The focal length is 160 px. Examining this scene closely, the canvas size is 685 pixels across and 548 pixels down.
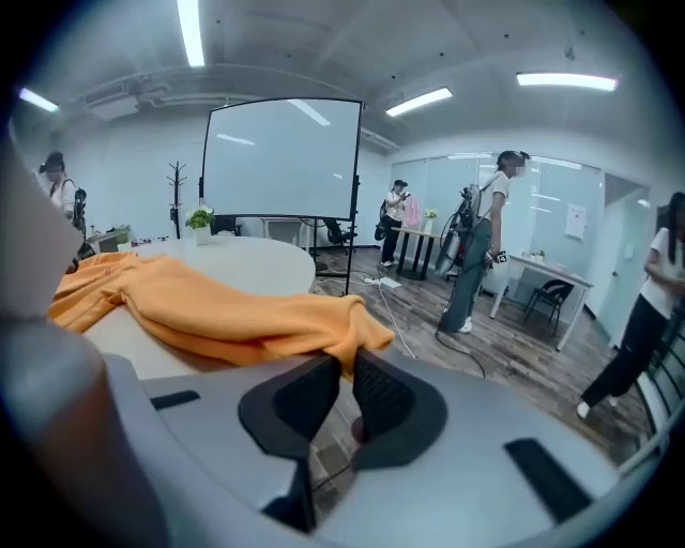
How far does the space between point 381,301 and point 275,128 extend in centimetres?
184.3

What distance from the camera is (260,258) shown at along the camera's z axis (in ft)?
1.296

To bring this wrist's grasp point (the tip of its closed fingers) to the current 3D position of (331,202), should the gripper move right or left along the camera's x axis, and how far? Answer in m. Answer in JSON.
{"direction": "left", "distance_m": 0.110}

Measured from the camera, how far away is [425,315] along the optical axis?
1565 millimetres

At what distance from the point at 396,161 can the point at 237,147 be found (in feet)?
12.901

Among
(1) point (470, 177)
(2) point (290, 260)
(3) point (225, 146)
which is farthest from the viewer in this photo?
(1) point (470, 177)

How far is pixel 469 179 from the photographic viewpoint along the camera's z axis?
2333 millimetres

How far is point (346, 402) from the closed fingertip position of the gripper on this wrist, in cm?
91.3

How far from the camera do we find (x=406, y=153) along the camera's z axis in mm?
3322

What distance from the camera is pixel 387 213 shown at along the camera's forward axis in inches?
109.12

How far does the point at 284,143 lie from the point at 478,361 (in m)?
2.163

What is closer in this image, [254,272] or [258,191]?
[254,272]

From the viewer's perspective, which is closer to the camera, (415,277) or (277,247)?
(277,247)

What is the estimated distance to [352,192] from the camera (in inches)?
42.39

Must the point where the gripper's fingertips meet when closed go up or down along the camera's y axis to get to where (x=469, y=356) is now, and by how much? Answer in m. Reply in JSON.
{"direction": "down", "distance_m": 0.627}

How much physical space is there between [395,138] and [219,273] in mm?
4814

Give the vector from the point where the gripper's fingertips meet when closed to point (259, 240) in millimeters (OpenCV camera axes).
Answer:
(-375, -186, 535)

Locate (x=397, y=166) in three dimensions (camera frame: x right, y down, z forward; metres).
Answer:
(1.270, -2.667, 3.604)

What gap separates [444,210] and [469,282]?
2.299 meters

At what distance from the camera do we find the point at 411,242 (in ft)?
11.259

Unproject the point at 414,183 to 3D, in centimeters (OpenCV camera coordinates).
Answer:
(153.7, -200.9, 329.2)

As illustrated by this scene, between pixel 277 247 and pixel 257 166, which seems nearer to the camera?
pixel 277 247

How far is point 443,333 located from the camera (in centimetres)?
129.5

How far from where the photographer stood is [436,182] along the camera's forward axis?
9.439ft

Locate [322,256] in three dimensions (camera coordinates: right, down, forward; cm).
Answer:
(-51.2, -29.9, 326.4)

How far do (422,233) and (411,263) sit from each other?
51.25 inches

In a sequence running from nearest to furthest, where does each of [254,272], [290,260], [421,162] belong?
[254,272] → [290,260] → [421,162]
